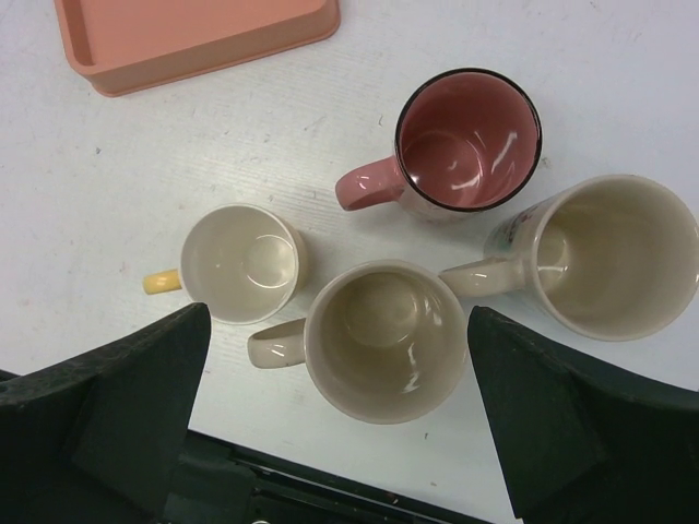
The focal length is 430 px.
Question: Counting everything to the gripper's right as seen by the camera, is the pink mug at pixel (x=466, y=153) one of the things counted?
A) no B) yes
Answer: B

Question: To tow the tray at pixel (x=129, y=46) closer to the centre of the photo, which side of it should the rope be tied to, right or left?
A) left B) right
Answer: B

